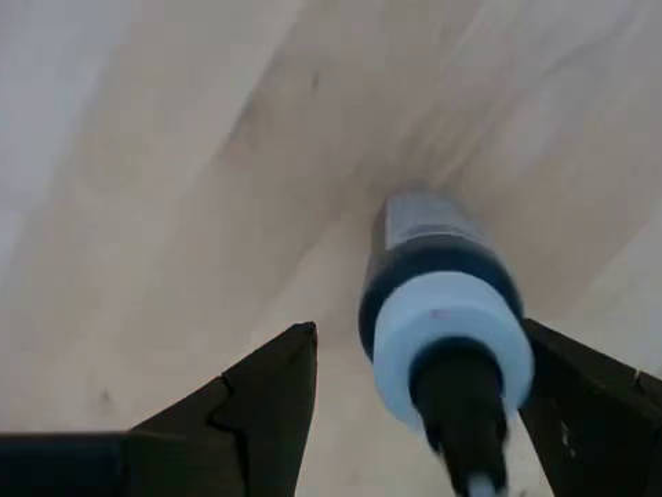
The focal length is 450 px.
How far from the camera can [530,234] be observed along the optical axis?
165mm

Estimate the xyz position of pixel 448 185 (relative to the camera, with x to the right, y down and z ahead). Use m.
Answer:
(0.044, -0.023, 0.163)

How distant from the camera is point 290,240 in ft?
0.579

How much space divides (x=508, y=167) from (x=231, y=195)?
0.104 metres

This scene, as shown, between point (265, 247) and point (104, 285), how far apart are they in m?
0.071

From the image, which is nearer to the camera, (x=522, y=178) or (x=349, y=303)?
(x=522, y=178)

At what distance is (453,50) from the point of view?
149 mm

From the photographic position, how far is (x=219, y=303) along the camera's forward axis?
0.188 meters

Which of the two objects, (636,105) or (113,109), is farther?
(113,109)

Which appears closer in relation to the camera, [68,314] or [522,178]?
[522,178]

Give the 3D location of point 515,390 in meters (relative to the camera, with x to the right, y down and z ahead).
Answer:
(0.032, 0.025, 0.076)

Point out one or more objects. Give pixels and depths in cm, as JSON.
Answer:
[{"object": "small dark food coloring bottle", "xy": [439, 298], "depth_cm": 7.6}]

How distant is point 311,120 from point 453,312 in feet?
0.354

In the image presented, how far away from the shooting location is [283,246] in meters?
0.177

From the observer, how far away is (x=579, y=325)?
0.569 ft

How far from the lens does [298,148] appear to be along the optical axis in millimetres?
165

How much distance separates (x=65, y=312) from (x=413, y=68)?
0.173m

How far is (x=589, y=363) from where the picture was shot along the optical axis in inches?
2.92
